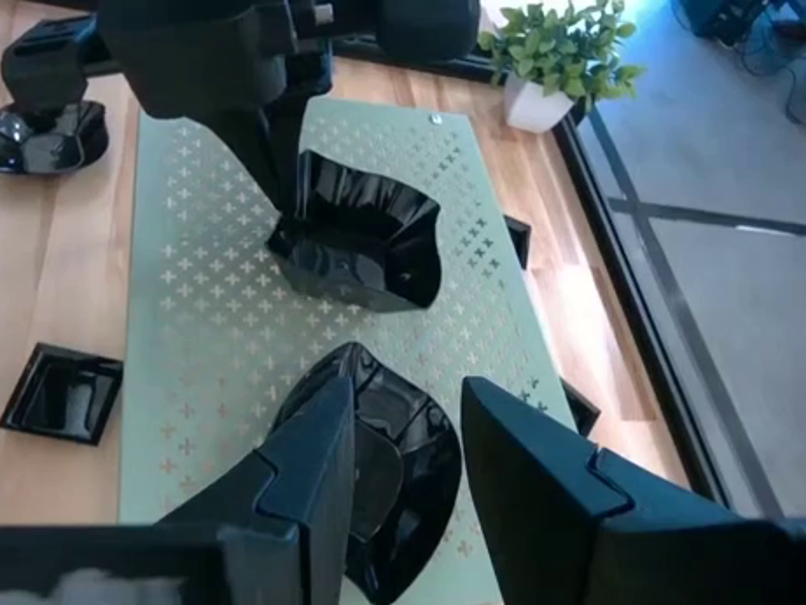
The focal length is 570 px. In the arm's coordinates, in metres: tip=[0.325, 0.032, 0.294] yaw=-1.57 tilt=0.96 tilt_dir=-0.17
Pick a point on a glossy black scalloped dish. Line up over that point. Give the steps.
Glossy black scalloped dish: pixel (355, 247)
Going straight down, the gripper lands at: (272, 601)
Gap right in the image ≈ 0.017 m
Gap up in the image ≈ 0.158 m
Image right, in the arm's axes = (cos(yaw), sin(yaw)) = (cos(-1.57), sin(-1.57)) = (0.001, -1.000)
Image up, in the arm's axes = (-sin(yaw), cos(yaw)) = (1.000, 0.001)
Move = gap right · image right + gap up · image up = 0.017 · (0.001, -1.000) + 0.158 · (1.000, 0.001) = (0.158, -0.017) m
New position = tip + move = (0.325, 0.032) + (0.158, -0.017) = (0.483, 0.015) m
Length of the move = √(0.158² + (-0.017)²) = 0.159 m
Lined up already (within 0.02 m)? 0.159 ≥ 0.02, so no
